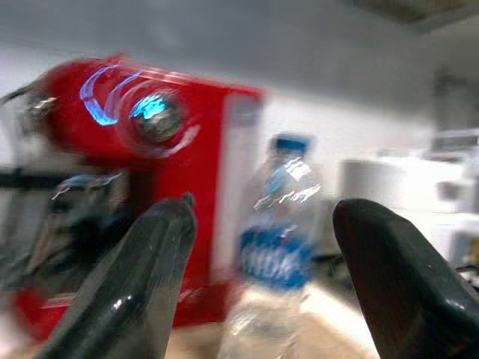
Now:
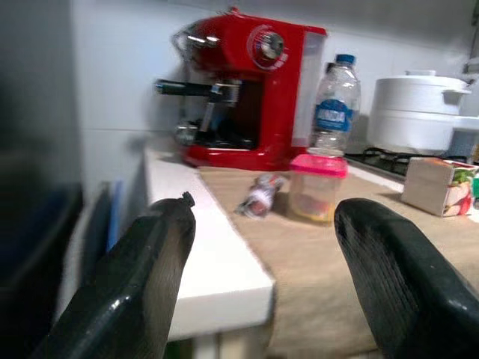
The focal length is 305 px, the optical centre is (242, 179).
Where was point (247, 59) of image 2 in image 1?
[115, 137]
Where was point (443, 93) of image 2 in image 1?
[438, 185]
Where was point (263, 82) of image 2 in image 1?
[152, 175]
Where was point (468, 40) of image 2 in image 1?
[432, 110]
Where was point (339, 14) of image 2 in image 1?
[287, 77]
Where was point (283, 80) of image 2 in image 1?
[190, 170]
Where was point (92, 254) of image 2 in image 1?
out of view
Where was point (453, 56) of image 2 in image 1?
[420, 128]
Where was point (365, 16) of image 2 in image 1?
[320, 80]
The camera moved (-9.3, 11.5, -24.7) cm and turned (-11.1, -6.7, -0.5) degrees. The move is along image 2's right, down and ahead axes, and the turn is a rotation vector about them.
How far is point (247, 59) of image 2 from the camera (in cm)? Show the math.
Match in image 1: (115, 137)
Lens distortion: small
Corrected for the turn = (115, 137) rotated by (11.1, 6.7, 0.5) degrees = (151, 76)
Parallax in x = 151 - 247 = -96 px
Pixels from centre = 151 - 242 = -91 px
Depth = (focal length * move right - pixels from centre * move ahead) / parallax = (305 * (-9.3) - (-91) * (-24.7)) / (-96) = (-2836.5 - 2247.7) / (-96) = -5084.2 / (-96) = 53.0 cm
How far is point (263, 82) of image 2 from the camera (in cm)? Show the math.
Match in image 1: (152, 175)
Lens distortion: small
Corrected for the turn = (152, 175) rotated by (11.1, 6.7, 0.5) degrees = (189, 115)
Parallax in x = 189 - 263 = -74 px
Pixels from centre = 189 - 242 = -53 px
Depth = (focal length * move right - pixels from centre * move ahead) / parallax = (305 * (-9.3) - (-53) * (-24.7)) / (-74) = (-2836.5 - 1309.1) / (-74) = -4145.6 / (-74) = 56.0 cm
